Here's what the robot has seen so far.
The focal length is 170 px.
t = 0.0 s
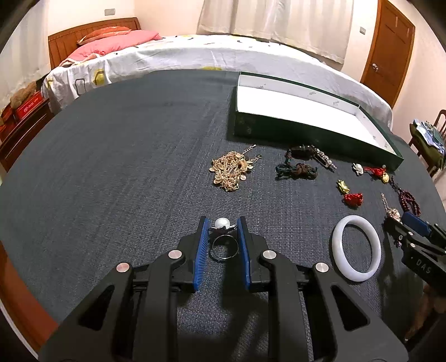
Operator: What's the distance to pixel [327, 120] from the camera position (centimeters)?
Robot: Roughly 27.7 centimeters.
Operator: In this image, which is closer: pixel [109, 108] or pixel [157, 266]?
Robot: Pixel [157, 266].
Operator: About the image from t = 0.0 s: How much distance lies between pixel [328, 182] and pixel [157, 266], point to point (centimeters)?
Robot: Roughly 19.1 centimeters.
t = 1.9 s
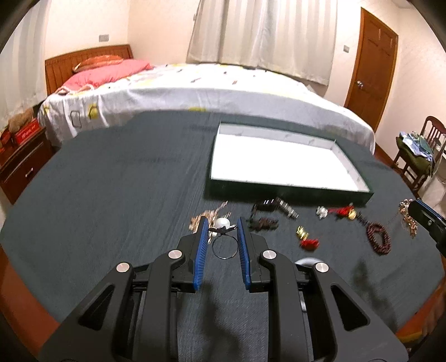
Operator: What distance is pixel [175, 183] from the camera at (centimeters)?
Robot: Roughly 27.7 centimeters.
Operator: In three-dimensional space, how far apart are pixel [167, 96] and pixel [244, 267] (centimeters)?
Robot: Roughly 68.8 centimeters.
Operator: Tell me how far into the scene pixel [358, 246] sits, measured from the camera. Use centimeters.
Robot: Roughly 19.8 centimeters.
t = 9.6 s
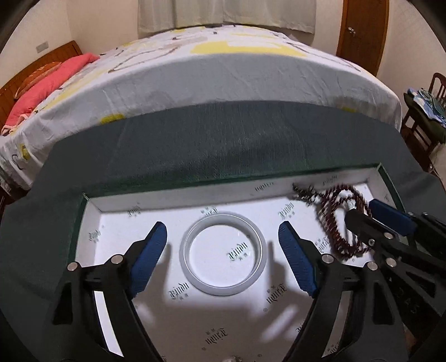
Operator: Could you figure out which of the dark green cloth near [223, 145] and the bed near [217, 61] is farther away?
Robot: The bed.
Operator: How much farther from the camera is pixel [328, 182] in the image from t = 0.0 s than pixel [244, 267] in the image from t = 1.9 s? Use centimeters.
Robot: 9.7 centimeters.
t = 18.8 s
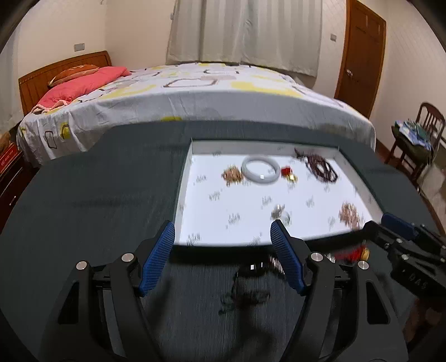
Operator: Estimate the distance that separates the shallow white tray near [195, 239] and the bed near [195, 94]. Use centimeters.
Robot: Roughly 45.7 centimeters.
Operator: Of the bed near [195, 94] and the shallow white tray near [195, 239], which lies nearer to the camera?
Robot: The shallow white tray.
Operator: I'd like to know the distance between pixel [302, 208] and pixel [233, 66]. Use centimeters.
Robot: Roughly 162.8 centimeters.
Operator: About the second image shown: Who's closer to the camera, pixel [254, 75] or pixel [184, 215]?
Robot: Pixel [184, 215].
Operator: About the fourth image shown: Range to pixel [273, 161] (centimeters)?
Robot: Roughly 30.4 centimeters.
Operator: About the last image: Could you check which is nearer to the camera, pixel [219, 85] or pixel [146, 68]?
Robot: Pixel [219, 85].
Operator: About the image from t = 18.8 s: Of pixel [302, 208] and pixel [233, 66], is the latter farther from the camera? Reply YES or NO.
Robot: YES.
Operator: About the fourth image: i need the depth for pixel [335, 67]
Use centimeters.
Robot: Roughly 143.3 centimeters.
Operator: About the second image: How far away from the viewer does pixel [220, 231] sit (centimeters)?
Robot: Roughly 12.7 centimeters.
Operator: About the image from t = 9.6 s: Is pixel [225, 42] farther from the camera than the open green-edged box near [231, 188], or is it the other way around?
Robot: Pixel [225, 42].
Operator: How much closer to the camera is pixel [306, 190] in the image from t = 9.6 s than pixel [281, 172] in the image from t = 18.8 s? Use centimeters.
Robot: 14.0 centimeters.
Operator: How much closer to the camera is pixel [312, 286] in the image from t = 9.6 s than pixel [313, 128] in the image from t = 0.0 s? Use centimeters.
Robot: 12.5 centimeters.
